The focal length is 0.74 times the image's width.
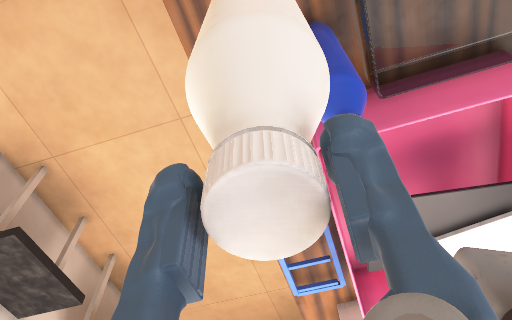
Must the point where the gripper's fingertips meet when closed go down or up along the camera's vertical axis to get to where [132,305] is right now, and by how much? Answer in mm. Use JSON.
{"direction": "down", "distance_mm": 29}

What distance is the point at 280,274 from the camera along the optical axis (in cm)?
212.8

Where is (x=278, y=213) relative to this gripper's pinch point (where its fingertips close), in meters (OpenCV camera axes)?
(0.003, 0.010, -0.025)

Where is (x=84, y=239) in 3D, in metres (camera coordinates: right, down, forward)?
(-0.877, 0.406, 1.956)

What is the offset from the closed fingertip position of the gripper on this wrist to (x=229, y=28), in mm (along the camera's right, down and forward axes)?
(-13, -54, 24)

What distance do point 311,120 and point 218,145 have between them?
0.040m

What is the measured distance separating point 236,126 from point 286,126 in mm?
15

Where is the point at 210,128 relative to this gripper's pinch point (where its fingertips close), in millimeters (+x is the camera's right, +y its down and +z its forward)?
(-18, -14, 9)

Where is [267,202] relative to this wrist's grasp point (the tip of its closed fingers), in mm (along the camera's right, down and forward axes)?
(0, 7, -27)

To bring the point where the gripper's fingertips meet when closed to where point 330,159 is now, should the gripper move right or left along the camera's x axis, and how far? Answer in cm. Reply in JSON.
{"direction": "right", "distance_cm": 1.8}

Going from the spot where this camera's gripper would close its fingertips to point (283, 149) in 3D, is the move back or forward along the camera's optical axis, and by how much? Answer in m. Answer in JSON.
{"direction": "back", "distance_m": 0.028}

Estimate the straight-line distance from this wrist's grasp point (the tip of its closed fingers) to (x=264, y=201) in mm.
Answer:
28

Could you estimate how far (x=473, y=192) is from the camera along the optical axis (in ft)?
2.069

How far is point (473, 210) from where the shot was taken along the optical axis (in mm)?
654

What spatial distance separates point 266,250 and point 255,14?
0.310ft

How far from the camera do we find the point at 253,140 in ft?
0.322

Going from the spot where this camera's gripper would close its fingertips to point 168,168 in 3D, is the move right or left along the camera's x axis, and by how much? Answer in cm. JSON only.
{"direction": "left", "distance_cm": 2.9}

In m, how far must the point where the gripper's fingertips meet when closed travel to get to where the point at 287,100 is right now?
0.024

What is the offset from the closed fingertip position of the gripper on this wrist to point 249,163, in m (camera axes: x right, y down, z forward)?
(-0.004, -0.003, -0.033)

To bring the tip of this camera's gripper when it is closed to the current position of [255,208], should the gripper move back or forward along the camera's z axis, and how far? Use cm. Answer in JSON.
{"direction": "back", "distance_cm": 2.6}
